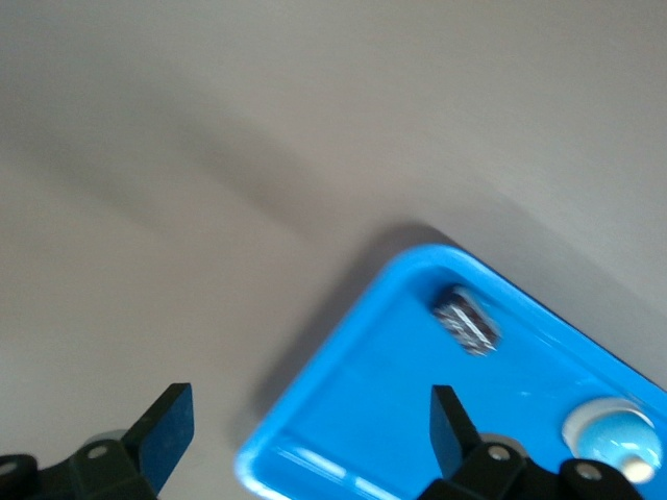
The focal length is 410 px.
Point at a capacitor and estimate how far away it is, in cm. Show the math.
Pixel: (467, 320)
Edges: (444, 295), (490, 350)
Span in pixels = √((490 - 444)² + (350 - 295)²) = 72 px
Real span ≈ 4.9 cm
Distance from the camera = focal length · real span / span in pixels = 410 · 4.9 / 72 = 27.9 cm
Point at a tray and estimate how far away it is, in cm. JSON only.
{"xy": [313, 416], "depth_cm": 33.4}
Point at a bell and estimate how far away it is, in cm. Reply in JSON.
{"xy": [614, 439], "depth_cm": 29.7}
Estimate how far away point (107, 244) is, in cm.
28.7
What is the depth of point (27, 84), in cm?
25.0
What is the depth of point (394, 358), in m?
0.312
